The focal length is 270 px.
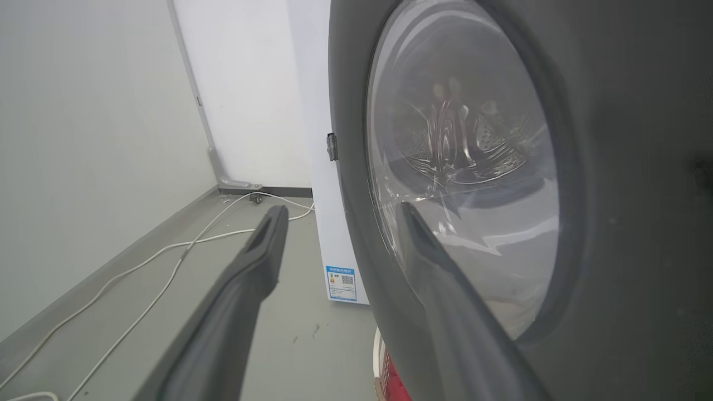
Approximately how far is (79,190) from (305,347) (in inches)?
30.43

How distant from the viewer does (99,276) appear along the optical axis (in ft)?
2.758

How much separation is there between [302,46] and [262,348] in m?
0.643

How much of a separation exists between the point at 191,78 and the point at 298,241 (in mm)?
812

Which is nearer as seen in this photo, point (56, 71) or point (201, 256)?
point (56, 71)

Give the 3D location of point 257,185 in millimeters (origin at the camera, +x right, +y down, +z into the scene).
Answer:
(-465, -43, 1305)

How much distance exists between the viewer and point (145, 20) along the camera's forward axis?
897 millimetres

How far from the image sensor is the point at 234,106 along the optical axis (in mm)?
1148

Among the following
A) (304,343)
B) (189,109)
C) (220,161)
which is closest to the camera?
(304,343)

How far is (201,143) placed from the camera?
1190 mm

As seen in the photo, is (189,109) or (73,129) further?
(189,109)

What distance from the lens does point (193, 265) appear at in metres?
0.922

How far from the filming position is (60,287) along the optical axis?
714 millimetres

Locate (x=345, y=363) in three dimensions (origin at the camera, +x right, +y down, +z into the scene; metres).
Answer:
(-0.020, 0.367, 0.586)

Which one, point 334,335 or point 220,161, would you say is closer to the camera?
point 334,335

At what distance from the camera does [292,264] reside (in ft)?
2.900

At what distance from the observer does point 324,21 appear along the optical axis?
39.5 cm

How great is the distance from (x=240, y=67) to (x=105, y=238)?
0.751 m

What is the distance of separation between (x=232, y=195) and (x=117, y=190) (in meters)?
0.515

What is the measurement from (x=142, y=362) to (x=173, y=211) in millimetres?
591

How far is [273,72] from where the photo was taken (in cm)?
104.6

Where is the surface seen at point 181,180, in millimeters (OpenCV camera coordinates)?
(-700, -55, 1095)

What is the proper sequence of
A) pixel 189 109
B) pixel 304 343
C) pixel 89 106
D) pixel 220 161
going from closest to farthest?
1. pixel 304 343
2. pixel 89 106
3. pixel 189 109
4. pixel 220 161
